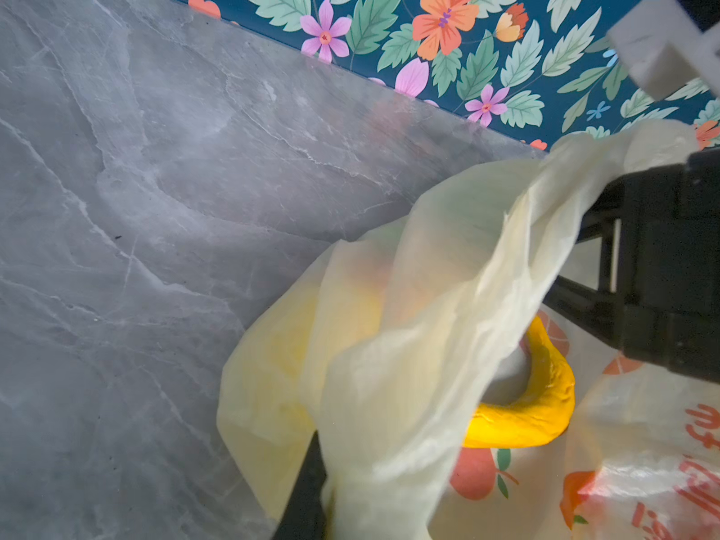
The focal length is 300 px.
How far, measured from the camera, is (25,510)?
11.3cm

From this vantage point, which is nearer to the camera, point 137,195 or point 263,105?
point 137,195

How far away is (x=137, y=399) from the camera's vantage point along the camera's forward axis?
0.472ft

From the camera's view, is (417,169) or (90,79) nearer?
(90,79)

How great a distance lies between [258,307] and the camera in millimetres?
191

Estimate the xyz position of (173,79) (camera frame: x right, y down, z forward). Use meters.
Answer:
(-0.156, -0.149, 0.244)

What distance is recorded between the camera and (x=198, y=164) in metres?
0.218

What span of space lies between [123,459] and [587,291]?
22.1 cm

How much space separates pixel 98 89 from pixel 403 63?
328mm

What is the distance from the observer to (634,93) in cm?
46.1

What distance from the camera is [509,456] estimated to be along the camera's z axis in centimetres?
21.8

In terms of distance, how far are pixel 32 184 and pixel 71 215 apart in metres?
0.029

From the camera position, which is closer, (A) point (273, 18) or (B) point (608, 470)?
(B) point (608, 470)

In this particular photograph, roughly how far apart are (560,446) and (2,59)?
45.6 centimetres

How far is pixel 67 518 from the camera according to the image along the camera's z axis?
0.385 ft

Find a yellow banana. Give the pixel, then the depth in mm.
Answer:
(534,411), 203 mm

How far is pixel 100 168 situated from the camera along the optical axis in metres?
0.186

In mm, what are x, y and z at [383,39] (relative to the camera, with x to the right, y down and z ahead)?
(26, -256, 365)
